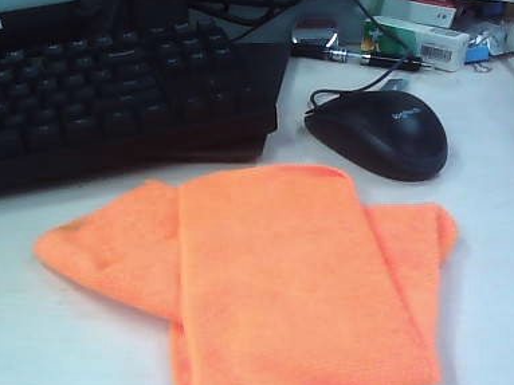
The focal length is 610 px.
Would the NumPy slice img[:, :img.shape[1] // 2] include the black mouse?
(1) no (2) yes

1

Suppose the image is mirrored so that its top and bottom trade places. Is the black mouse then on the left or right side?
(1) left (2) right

2

